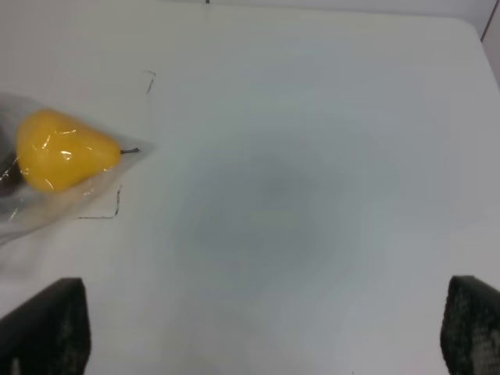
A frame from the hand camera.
How far apart are the jaw tips and the point located at x=47, y=205? In inches, please. 16 inches
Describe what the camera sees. A pale, mostly empty surface fills the view, with a few thin dark marks on its left side. At the left edge, a yellow pear-like object with a dark stem lies in or behind something clear. Dark, blurry shapes, probably parts of the gripper, show in the two bottom corners.
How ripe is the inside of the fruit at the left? Can't tell from a photo.
Depth to the yellow fruit located at x=62, y=150, please. In inches, please. 17 inches
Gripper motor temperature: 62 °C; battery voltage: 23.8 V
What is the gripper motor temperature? 62 °C
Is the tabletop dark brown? No, it's pale grey or white.
